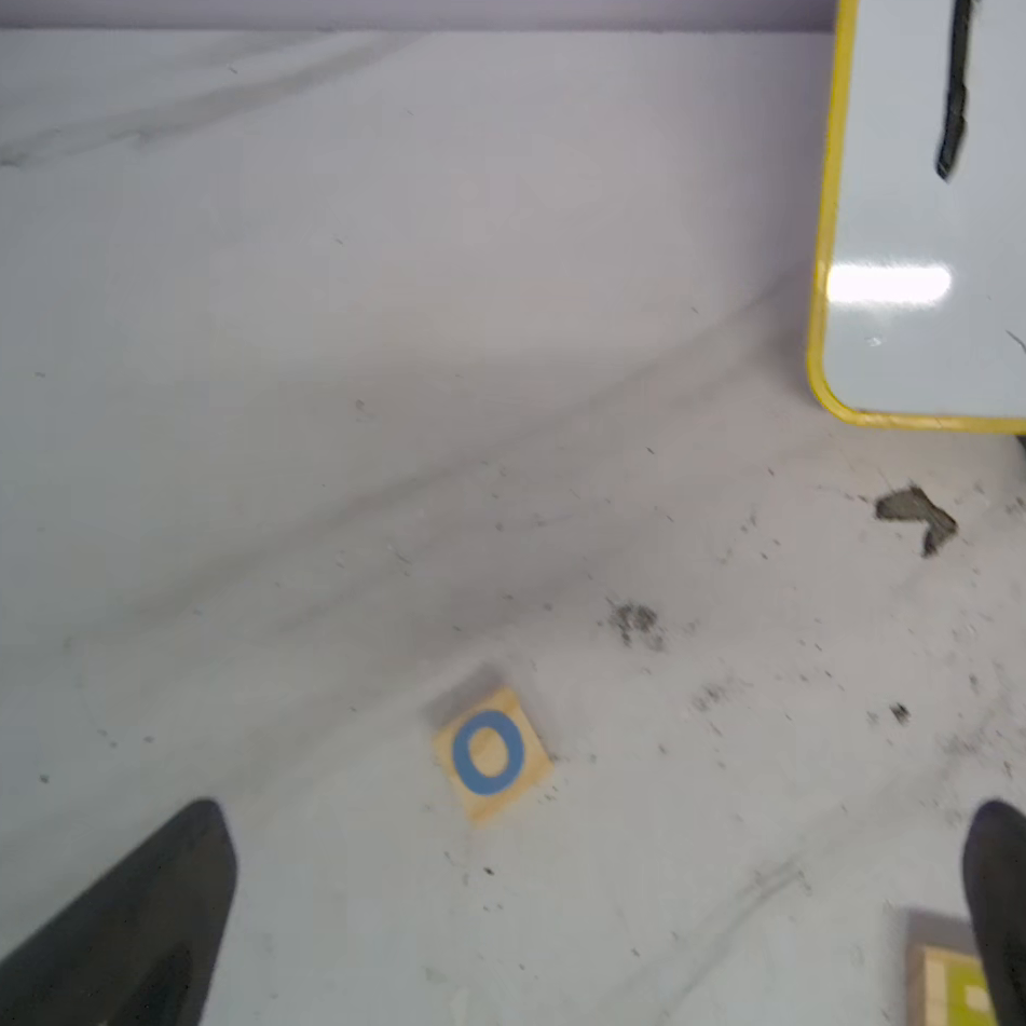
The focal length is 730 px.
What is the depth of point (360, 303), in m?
0.33
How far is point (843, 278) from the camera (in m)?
0.28
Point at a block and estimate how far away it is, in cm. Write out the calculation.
Location: (490, 753)
Edge pixels: (448, 778), (535, 732)
Span in pixels = sqrt((535 - 448)^2 + (778 - 732)^2) = 98 px
Real span ≈ 3.0 cm
Distance = focal length * real span / span in pixels = 730 * 3.0 / 98 = 22.3 cm
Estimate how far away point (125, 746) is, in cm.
24.8
